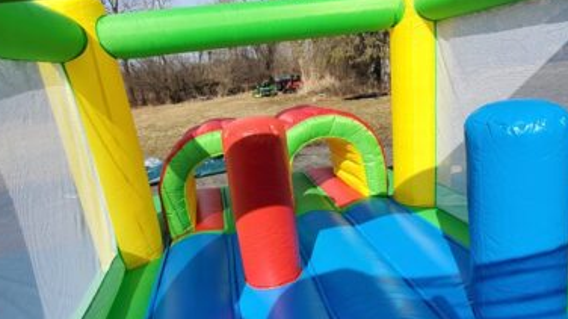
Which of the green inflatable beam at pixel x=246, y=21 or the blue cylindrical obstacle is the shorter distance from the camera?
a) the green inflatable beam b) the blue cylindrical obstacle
b
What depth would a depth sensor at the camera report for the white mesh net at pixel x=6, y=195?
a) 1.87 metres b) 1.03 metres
a
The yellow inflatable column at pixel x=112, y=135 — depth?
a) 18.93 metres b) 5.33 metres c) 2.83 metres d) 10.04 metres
c
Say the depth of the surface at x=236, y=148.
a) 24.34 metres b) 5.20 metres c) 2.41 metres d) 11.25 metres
c
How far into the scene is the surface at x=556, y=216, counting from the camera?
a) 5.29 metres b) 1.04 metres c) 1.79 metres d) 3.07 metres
c
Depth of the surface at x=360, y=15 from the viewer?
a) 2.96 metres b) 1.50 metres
a
